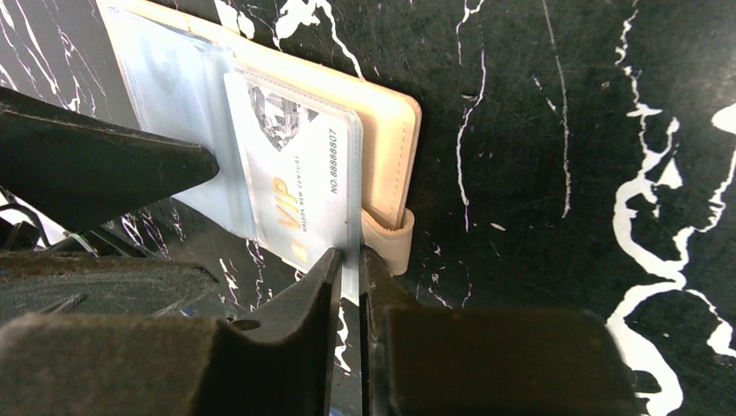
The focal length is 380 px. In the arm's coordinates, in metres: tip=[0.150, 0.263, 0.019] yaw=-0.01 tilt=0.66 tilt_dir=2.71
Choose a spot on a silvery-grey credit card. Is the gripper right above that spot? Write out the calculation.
Silvery-grey credit card: at (298, 132)
Spot straight below the gripper: (348, 256)
Gap right in the image ≈ -0.016 m
Gap up in the image ≈ 0.051 m
Image right, in the arm's axes = (cos(yaw), sin(yaw)) = (cos(-0.01), sin(-0.01)) = (1.000, -0.010)
Image up, in the arm's axes = (-sin(yaw), cos(yaw)) = (0.010, 1.000)
Move = gap right × image right + gap up × image up = -0.016 × (1.000, -0.010) + 0.051 × (0.010, 1.000) = (-0.015, 0.051) m
New position = tip + move = (0.150, 0.263) + (-0.015, 0.051) = (0.135, 0.314) m
Length of the move = √((-0.015)² + 0.051²) = 0.053 m
Lined up (within 0.02 m)? 0.053 ≥ 0.02, so no
